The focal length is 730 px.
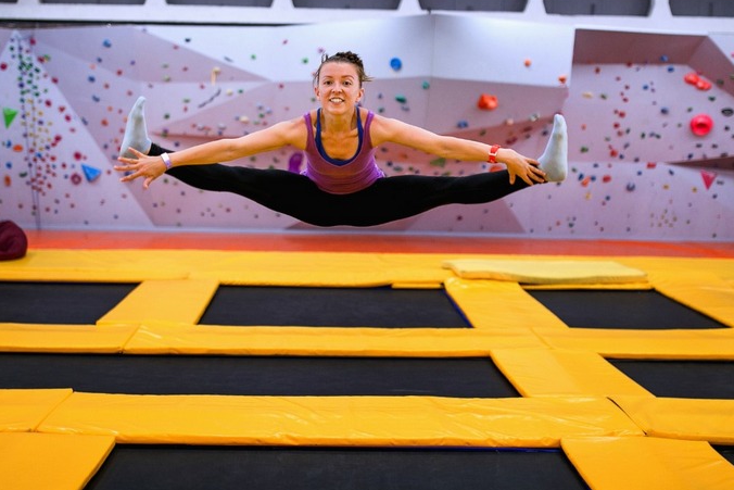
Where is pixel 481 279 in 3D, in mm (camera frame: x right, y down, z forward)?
(714, 217, 4607)

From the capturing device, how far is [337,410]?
2.58 meters

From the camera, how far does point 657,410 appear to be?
103 inches

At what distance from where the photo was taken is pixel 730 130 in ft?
23.7

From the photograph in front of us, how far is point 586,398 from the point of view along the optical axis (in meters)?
2.72

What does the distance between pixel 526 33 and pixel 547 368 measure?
4.23 meters

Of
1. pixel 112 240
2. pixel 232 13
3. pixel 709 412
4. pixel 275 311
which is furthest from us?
pixel 232 13

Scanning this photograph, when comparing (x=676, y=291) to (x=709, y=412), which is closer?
(x=709, y=412)

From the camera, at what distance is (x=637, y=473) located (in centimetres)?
217

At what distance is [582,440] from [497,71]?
15.2 ft

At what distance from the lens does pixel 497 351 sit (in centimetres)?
328

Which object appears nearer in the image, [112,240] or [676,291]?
[676,291]

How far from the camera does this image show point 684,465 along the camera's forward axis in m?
2.24

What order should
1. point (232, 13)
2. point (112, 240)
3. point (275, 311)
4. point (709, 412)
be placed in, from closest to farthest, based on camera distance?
point (709, 412) < point (275, 311) < point (112, 240) < point (232, 13)

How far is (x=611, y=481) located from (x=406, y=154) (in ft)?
16.8

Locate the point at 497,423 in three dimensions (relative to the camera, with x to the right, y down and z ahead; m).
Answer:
(0.44, 0.60, 2.50)

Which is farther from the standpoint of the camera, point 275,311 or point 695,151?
point 695,151

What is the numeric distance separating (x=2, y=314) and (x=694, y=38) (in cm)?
632

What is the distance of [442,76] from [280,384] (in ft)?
13.6

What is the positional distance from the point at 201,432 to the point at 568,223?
5.69 meters

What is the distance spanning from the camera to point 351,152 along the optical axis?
2.75 metres

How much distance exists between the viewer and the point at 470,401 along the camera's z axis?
268 centimetres

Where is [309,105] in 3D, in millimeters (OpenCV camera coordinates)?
(-537, -1305, 6871)
